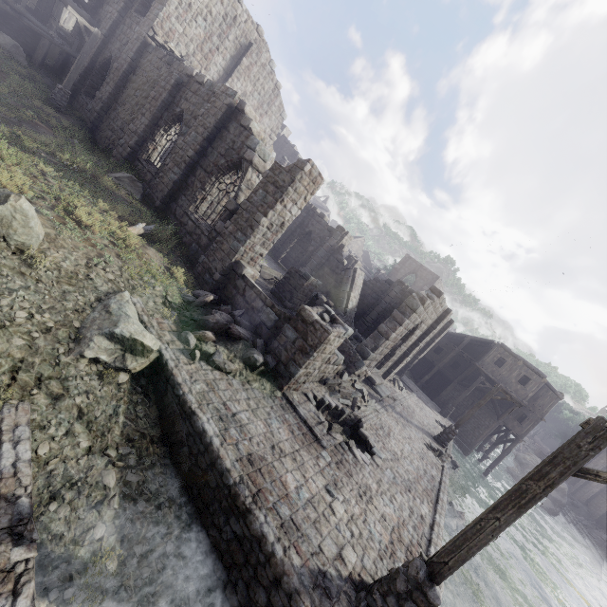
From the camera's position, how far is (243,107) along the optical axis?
12.6 m

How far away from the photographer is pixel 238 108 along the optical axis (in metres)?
12.7

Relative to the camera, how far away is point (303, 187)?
10867mm

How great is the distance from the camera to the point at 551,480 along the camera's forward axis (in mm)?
4410

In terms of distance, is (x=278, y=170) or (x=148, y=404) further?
(x=278, y=170)

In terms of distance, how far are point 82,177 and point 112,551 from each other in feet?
37.7

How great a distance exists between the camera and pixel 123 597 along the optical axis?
4129 millimetres

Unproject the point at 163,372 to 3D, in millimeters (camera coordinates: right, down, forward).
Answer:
(-2985, 1467, 6477)

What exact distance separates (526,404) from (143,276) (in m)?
31.8

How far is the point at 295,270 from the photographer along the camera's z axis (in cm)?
1559

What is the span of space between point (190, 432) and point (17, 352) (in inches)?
121

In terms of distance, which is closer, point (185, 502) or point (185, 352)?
point (185, 502)

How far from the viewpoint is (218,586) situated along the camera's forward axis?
496cm

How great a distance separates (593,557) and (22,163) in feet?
171

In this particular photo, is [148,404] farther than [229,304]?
No

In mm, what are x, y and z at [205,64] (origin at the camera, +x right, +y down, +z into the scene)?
(-6464, -15769, 19984)

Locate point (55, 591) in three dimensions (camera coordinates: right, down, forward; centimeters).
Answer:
(-300, 349, 368)

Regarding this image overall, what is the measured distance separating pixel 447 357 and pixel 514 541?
53.3ft

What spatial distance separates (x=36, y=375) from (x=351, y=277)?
2122 cm

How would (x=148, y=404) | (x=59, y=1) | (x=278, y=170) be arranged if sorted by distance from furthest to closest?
(x=59, y=1) > (x=278, y=170) > (x=148, y=404)

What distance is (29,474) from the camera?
152 inches

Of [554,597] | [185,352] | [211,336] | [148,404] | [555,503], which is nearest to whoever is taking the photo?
[148,404]

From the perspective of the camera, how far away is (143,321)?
280 inches
